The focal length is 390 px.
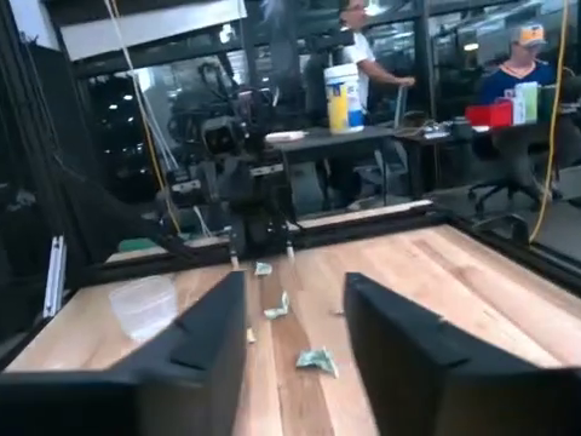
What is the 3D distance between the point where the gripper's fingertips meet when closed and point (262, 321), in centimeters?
43.5

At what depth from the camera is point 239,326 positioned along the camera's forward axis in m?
0.09

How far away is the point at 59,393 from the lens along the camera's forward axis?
0.03 metres

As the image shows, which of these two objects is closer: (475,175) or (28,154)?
(28,154)

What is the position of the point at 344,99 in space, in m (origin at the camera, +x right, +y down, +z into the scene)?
(0.171, -0.381, 1.287)

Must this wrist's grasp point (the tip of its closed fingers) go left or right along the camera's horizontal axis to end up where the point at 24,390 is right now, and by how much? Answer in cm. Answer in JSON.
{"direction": "left", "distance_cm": 2.6}

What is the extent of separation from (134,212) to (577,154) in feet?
9.73

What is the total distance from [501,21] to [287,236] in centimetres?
341.0

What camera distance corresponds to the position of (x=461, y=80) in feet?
11.03

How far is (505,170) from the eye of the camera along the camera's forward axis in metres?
2.87

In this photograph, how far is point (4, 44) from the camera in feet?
2.00

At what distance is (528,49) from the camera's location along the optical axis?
2.37 meters

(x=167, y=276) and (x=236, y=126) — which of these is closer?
(x=236, y=126)

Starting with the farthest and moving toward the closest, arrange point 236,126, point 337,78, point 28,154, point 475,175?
point 475,175 → point 337,78 → point 28,154 → point 236,126

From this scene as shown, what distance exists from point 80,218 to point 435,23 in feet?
11.23

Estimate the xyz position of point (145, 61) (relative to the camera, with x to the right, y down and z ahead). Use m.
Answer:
(-1.086, -1.173, 2.863)

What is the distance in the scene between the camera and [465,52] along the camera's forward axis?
332.3 cm

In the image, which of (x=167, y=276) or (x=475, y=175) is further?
(x=475, y=175)

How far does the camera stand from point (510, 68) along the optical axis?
2.45 meters

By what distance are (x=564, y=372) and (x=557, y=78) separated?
2.84 m

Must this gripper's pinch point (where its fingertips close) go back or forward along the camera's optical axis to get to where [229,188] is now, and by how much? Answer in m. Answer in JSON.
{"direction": "forward", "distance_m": 0.450}

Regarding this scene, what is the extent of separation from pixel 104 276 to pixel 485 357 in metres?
0.78

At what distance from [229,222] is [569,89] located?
2624 mm

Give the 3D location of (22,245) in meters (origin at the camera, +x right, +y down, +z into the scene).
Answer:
(-0.572, 0.058, 0.792)

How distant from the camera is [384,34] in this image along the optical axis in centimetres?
334.8

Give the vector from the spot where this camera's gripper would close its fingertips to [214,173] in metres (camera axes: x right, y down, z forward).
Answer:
(-0.112, -0.082, 0.449)

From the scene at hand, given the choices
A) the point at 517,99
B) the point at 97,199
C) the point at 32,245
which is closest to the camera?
the point at 97,199
